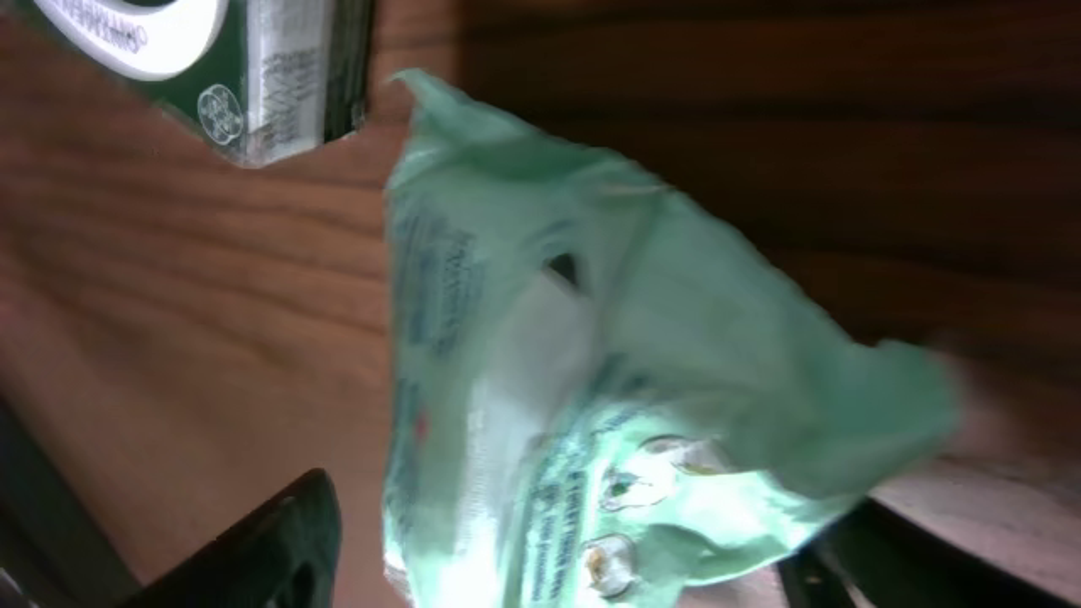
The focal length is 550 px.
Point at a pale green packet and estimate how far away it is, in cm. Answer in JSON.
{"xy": [651, 421], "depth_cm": 7.0}
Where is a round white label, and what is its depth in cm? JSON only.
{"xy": [147, 43], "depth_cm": 7.7}
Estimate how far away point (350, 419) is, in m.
0.151
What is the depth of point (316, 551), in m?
0.081
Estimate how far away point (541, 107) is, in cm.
8.3
